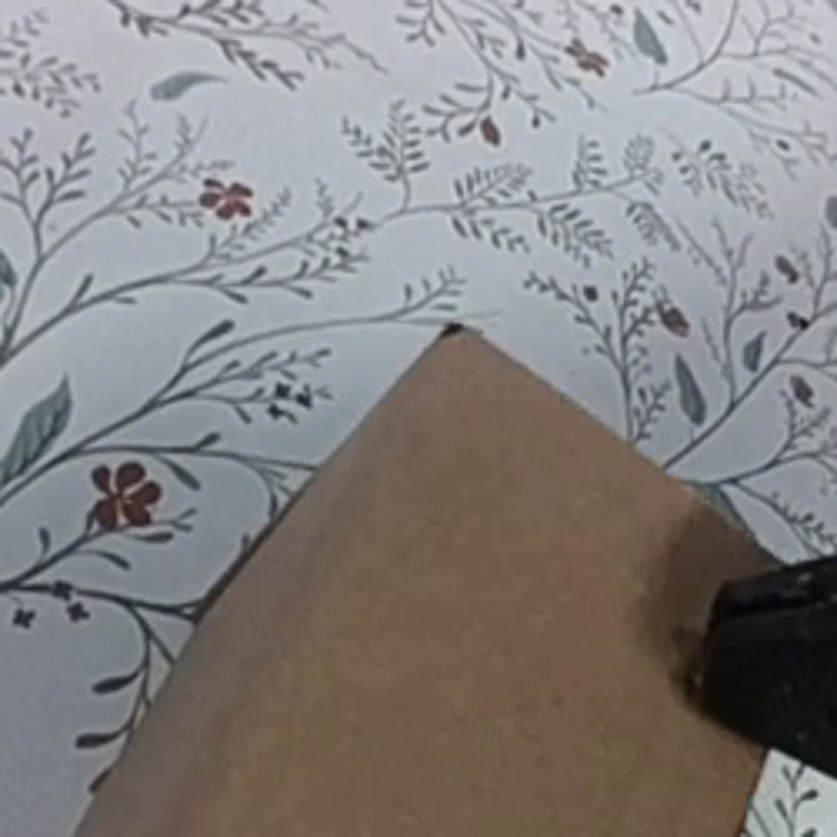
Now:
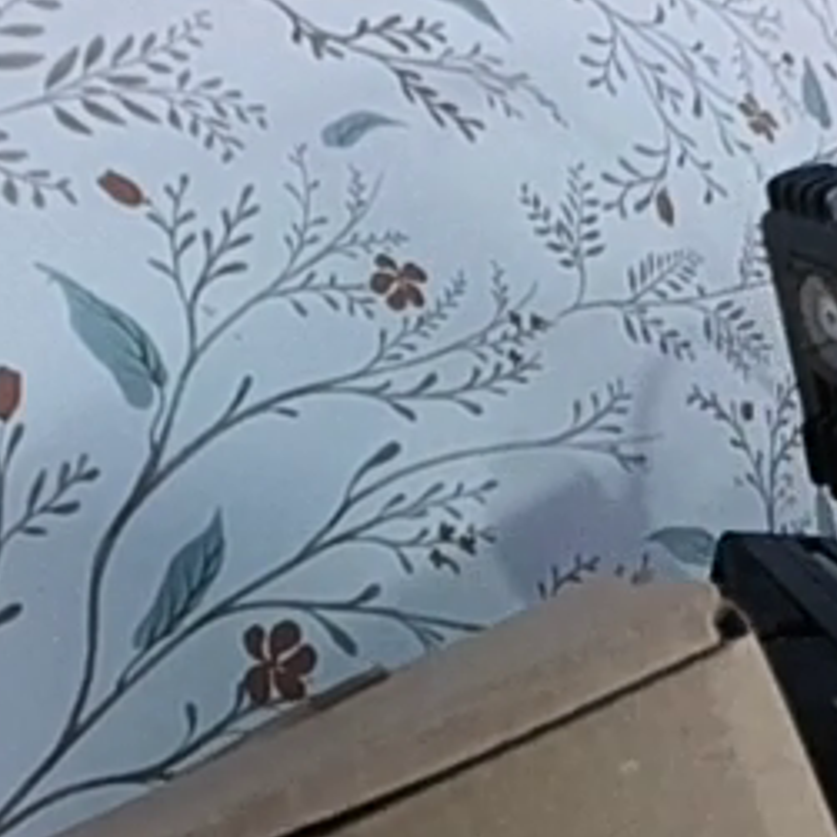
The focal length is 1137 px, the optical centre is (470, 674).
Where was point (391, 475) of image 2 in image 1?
[226, 346]
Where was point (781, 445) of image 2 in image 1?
[632, 321]
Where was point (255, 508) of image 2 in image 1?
[98, 374]
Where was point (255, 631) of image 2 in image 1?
[102, 471]
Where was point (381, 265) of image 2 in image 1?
[209, 186]
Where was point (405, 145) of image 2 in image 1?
[228, 95]
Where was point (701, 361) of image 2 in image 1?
[537, 253]
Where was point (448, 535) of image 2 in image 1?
[284, 393]
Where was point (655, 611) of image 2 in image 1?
moved
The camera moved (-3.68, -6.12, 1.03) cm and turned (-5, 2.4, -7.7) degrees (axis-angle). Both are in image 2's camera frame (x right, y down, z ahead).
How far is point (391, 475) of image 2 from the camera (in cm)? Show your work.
In image 1: (226, 346)
Lens distortion: too large to triangulate
Estimated depth ≈ 22.0 cm
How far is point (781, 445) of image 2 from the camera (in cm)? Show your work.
In image 1: (632, 321)
Lens distortion: too large to triangulate
Estimated depth ≈ 30.1 cm
